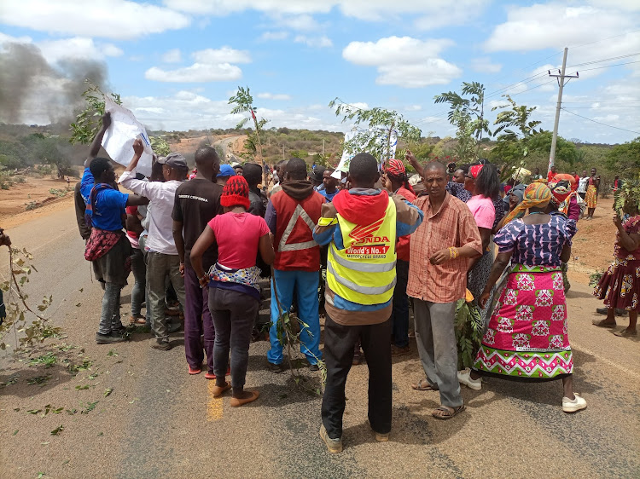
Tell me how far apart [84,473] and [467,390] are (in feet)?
11.2

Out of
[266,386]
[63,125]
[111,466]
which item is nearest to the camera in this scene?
[111,466]

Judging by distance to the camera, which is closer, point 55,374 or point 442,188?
point 442,188

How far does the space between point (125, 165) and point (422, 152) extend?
36.0 feet

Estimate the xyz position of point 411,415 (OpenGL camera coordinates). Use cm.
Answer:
(82, -158, -411)

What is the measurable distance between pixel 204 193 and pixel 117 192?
1550 millimetres

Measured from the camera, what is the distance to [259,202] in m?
5.46

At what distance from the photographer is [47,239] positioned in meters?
12.5

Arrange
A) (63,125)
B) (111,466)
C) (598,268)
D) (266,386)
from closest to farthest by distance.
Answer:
1. (111,466)
2. (266,386)
3. (598,268)
4. (63,125)

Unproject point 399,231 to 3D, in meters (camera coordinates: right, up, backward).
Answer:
(0.62, 0.06, -3.58)

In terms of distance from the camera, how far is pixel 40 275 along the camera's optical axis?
8.78m

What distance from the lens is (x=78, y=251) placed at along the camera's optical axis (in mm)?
11133

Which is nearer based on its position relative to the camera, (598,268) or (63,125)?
(598,268)

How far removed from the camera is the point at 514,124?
5.95 metres

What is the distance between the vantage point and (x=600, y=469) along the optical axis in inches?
133

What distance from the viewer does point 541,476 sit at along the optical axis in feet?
10.8

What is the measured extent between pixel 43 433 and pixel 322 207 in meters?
2.97

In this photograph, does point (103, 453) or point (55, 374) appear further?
point (55, 374)

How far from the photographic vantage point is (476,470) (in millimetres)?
3354

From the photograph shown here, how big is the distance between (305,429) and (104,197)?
3563 millimetres

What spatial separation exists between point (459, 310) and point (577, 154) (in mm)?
42614

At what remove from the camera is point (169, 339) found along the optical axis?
5805mm

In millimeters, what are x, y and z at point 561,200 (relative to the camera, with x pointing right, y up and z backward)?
(2775, 447, -5297)
